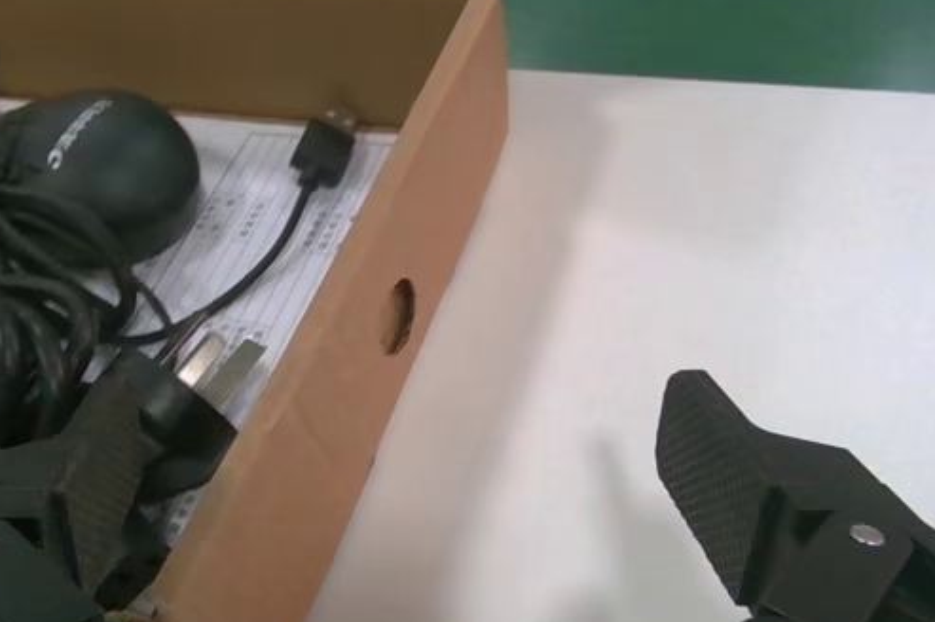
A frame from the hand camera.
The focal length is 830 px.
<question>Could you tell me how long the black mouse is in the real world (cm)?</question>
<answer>6.0 cm</answer>
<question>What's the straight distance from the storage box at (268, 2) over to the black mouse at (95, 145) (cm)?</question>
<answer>6.4 cm</answer>
